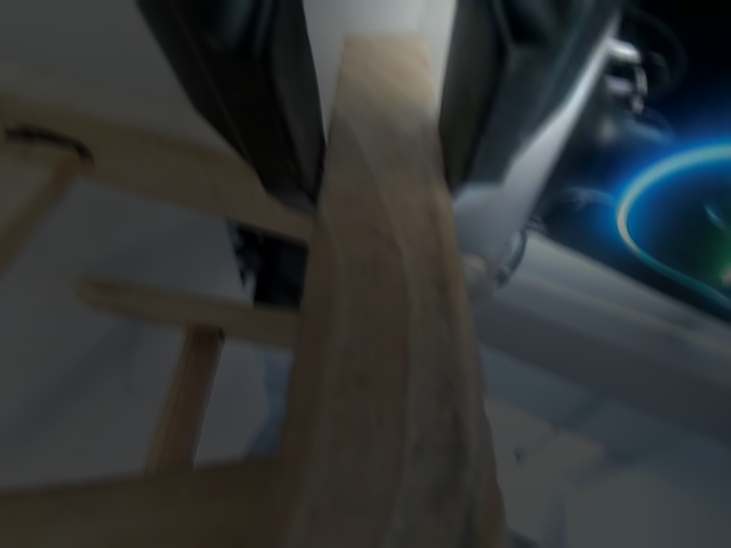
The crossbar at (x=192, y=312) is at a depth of 25cm.
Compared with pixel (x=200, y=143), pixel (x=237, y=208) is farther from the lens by 2cm.
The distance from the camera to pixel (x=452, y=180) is 8cm.
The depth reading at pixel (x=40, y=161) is 11cm.
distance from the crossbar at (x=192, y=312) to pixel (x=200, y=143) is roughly 18cm
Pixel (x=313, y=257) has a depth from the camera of 7cm.
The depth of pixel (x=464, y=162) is 7cm.
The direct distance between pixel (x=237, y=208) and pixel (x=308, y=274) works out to 7cm.
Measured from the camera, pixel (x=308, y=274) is 7cm away.
